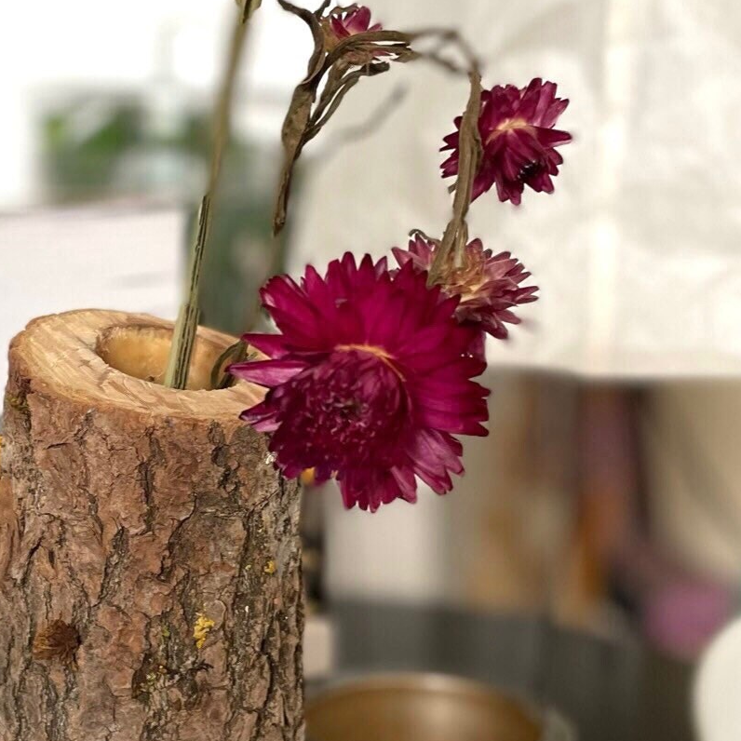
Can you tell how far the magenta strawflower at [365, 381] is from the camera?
Close to 422 millimeters.

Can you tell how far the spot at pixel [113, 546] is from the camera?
Close to 465 millimeters.

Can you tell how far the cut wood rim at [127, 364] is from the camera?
Close to 498 millimeters.

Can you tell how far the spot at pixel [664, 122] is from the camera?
Close to 607 millimeters.

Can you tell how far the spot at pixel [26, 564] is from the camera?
Close to 477 millimeters.

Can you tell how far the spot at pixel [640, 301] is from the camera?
Close to 613 millimeters.

